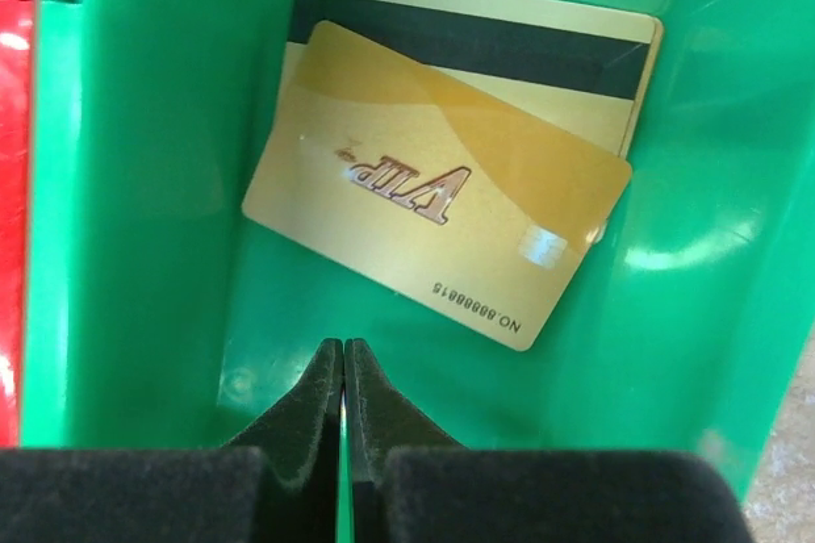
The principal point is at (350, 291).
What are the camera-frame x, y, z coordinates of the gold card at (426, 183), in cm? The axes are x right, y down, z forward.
(2.0, -2.7, 14.6)
